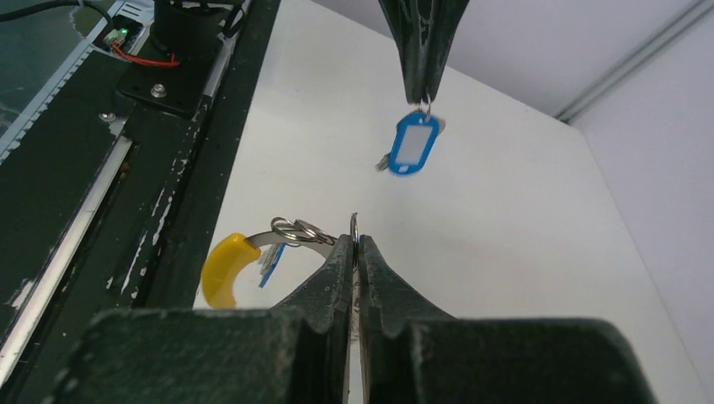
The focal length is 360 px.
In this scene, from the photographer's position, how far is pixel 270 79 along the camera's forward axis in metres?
0.46

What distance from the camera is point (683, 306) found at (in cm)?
56.7

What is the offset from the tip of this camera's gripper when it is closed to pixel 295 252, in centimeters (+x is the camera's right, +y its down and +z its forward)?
(-5.9, 3.0, 19.5)

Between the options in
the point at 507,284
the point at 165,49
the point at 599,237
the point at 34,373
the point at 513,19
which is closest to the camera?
the point at 34,373

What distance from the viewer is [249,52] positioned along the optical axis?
1.544 ft

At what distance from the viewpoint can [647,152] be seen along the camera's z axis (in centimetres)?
67.4

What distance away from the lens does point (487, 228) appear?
0.49 metres

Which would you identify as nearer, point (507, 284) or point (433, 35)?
point (433, 35)

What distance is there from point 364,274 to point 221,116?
1.170 feet

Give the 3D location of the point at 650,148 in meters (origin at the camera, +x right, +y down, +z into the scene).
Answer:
(0.544, -0.101, 0.671)

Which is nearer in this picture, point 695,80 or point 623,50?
point 695,80

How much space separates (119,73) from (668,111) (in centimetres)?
86.2

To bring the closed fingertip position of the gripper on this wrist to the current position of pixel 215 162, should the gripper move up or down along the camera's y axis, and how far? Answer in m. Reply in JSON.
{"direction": "up", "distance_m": 0.058}

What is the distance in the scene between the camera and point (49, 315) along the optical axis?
0.24m

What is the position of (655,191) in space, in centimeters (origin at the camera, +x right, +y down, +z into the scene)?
(53.2, -1.9, 64.5)

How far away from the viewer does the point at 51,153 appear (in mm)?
287

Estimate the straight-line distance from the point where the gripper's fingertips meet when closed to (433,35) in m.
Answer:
0.10

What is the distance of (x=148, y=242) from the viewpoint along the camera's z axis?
0.29 metres

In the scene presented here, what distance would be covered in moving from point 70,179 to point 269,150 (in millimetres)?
177

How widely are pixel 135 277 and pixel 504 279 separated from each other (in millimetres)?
398

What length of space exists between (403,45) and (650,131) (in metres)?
0.73

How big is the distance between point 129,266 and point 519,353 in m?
0.31

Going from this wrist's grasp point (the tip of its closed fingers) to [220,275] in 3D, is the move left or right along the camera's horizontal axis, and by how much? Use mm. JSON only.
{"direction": "left", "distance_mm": 67}

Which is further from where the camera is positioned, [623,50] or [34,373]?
[623,50]

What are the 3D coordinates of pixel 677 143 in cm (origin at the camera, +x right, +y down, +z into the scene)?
(55.9, -10.4, 63.2)

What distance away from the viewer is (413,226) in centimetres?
43.2

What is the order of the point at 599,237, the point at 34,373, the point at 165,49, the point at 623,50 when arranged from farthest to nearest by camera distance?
the point at 623,50 > the point at 599,237 > the point at 165,49 > the point at 34,373
